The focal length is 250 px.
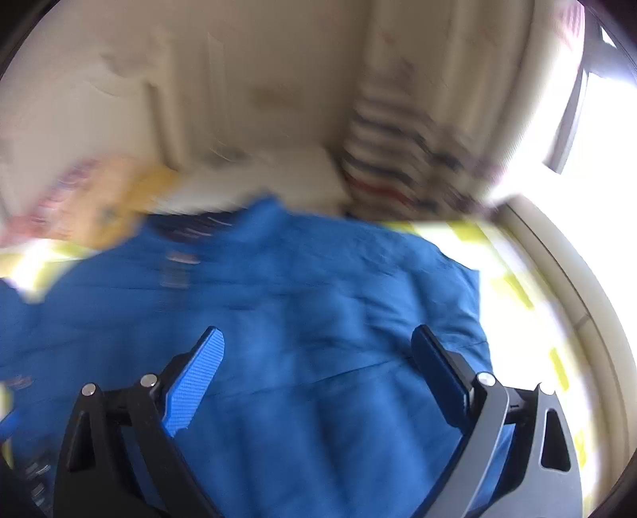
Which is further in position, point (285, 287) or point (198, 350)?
point (285, 287)

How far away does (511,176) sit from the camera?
0.819 feet

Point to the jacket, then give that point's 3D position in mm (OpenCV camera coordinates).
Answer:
(319, 279), at (1, 12, 197)

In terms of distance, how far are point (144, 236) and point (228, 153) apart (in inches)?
28.46

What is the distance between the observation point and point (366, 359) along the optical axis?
15.1 cm

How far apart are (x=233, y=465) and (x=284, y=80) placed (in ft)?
3.17

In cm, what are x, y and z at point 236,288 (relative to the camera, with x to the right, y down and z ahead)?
(-6.5, 1.9, 18.9)

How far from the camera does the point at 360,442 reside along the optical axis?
0.11m

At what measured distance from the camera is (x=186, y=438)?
4.31 inches

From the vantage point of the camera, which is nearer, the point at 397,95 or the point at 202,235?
the point at 202,235

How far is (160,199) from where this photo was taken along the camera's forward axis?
0.63m

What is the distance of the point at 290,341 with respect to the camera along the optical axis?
16.2 cm

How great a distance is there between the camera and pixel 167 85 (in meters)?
0.56

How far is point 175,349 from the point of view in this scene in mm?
153

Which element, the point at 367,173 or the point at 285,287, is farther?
the point at 367,173

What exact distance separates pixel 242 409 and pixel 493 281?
11.46 inches

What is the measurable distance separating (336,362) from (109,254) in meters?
0.28

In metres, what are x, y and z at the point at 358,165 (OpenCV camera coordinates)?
(0.120, -0.293, 0.678)
